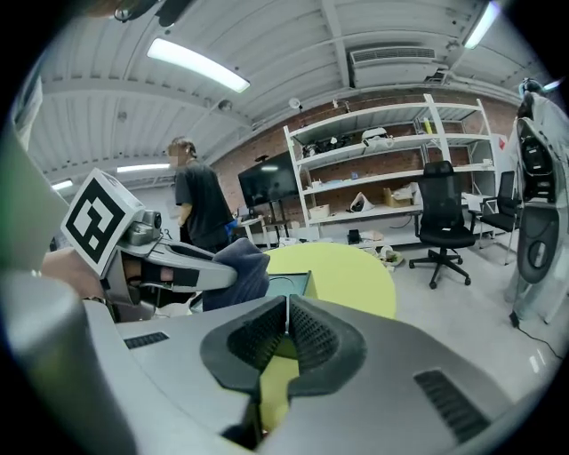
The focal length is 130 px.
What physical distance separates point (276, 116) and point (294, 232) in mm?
2441

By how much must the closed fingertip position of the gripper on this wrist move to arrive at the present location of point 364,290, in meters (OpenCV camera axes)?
(0.192, 0.090, 0.175)

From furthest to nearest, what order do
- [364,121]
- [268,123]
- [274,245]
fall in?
[274,245]
[268,123]
[364,121]

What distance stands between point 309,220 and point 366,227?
113.8 centimetres

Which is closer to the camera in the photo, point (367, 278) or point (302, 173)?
point (367, 278)

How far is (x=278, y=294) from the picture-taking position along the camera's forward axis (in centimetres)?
23.8

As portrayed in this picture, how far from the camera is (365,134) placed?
1.402 metres

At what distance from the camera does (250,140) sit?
2680mm

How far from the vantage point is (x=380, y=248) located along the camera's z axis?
1.673m

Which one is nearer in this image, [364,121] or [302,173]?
[364,121]

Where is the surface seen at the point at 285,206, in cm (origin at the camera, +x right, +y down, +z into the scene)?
(-5.0, -50.7, 279.6)

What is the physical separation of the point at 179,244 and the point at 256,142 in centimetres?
322.1

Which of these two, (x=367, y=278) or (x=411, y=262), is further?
(x=411, y=262)

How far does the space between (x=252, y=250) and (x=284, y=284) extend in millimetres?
123

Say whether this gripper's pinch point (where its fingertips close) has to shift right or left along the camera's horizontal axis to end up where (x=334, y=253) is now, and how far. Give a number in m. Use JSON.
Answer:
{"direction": "right", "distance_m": 0.189}

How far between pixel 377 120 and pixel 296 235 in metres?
2.531

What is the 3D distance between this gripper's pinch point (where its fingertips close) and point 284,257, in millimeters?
487

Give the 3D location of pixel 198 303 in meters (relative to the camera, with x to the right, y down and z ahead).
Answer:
(-0.200, 0.163, 0.246)

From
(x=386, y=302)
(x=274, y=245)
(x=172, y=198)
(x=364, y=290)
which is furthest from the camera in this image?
(x=172, y=198)

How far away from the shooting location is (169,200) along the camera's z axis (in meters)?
3.755

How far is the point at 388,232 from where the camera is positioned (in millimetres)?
1879

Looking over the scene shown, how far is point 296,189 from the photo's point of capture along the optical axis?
7.047 feet

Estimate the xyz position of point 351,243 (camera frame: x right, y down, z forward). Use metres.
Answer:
(0.886, 0.186, 1.769)

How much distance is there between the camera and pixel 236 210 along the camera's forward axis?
3374 mm

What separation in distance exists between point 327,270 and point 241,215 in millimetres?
2760

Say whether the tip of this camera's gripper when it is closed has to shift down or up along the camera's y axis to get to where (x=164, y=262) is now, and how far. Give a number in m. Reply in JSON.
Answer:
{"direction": "up", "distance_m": 0.023}

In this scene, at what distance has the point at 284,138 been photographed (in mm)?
2365
